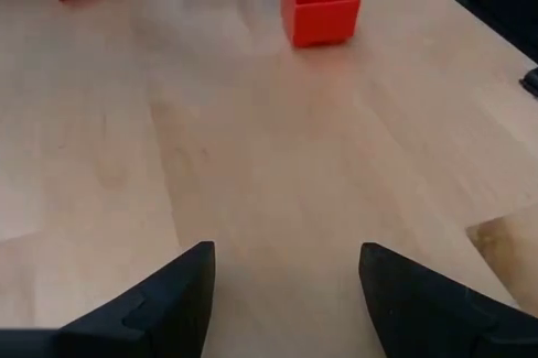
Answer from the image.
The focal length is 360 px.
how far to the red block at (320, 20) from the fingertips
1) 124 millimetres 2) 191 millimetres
1) 124 millimetres
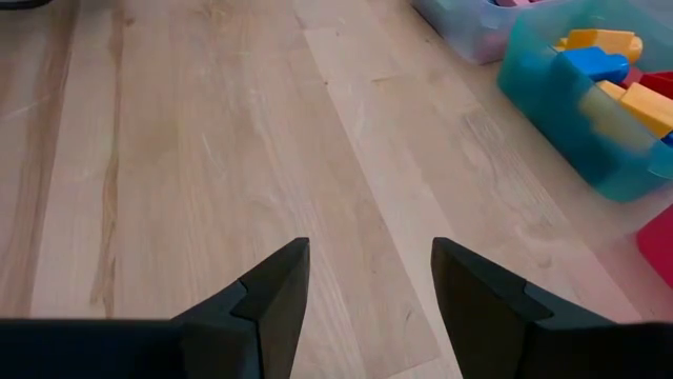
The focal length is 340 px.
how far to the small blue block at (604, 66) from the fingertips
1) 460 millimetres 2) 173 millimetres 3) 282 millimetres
3) 282 millimetres
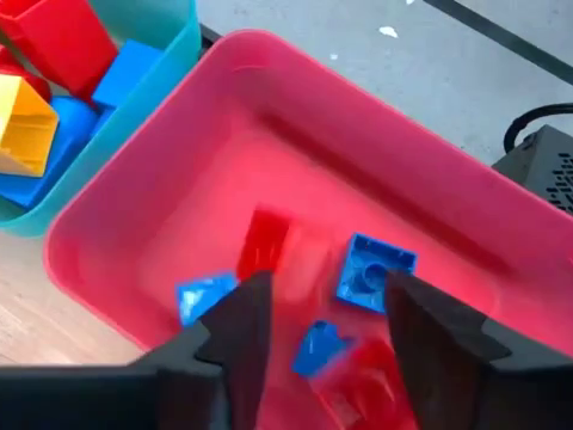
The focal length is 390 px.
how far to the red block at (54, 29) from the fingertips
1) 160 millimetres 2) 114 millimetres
1) 160 millimetres
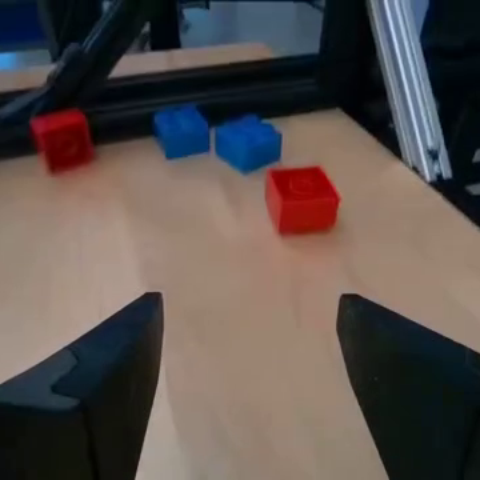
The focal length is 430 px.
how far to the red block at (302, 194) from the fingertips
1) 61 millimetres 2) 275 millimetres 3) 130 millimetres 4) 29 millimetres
3) 130 millimetres
